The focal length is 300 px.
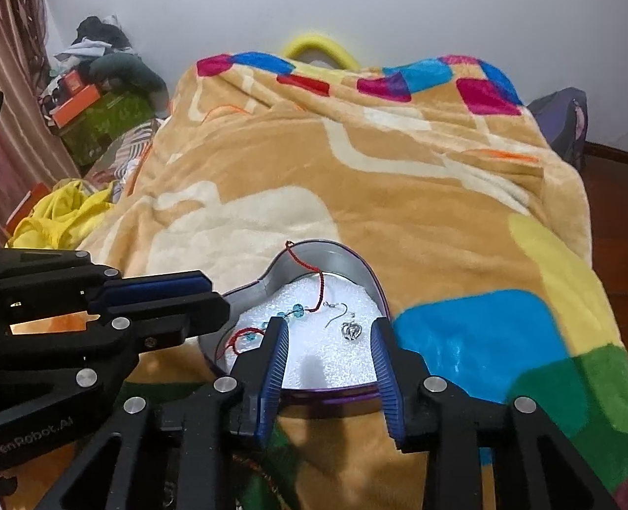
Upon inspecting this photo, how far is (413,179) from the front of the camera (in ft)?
0.804

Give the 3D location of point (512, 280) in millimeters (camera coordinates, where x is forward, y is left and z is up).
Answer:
(163, -126, -16)

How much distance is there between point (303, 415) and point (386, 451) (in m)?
0.044

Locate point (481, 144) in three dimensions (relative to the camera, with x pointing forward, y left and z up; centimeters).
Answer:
(37.0, -24.1, 15.9)

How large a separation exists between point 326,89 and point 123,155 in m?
0.816

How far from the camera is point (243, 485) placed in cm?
11.5

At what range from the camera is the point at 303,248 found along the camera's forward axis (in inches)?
7.22

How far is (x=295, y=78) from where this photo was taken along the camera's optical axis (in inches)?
22.26

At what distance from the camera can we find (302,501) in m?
0.104

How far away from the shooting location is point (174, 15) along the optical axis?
41.64 inches

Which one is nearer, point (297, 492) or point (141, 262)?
point (297, 492)

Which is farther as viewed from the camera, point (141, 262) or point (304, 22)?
point (304, 22)

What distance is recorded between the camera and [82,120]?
3.641ft

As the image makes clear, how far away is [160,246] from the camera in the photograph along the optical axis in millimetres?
254

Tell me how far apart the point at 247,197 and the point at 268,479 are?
21.9 centimetres

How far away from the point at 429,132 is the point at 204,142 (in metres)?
0.330

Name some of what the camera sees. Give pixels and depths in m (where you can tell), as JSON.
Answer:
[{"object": "red cord bracelet", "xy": [286, 316]}, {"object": "heart-shaped tin", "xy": [335, 267], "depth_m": 0.176}, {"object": "yellow garment", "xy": [64, 217]}, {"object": "plush blanket", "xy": [384, 183], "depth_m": 0.245}, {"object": "silver hook earring", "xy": [350, 326], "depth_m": 0.153}]

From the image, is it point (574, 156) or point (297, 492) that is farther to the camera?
point (574, 156)
